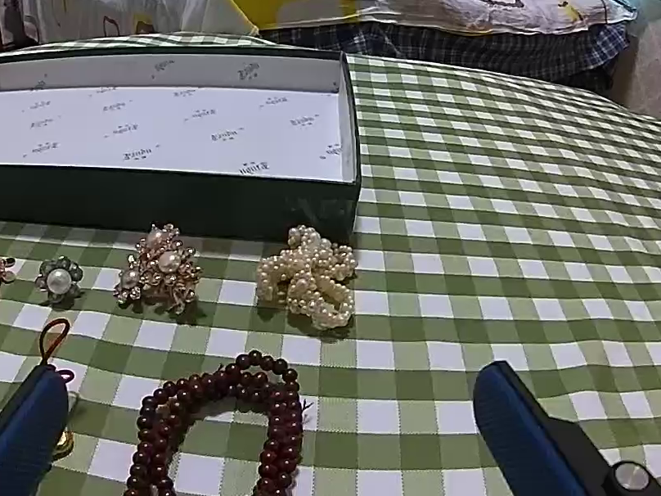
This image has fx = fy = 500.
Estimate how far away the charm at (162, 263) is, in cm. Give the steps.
Real span ≈ 3.5 cm
Opposite edges: (152, 303), (172, 225)
Span in pixels = sqrt((172 - 152)^2 + (303 - 225)^2) = 81 px
Depth = focal length * real span / span in pixels = 500 * 3.5 / 81 = 21.6 cm
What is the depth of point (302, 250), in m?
0.203
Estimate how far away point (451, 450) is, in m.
0.151
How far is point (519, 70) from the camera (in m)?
1.022
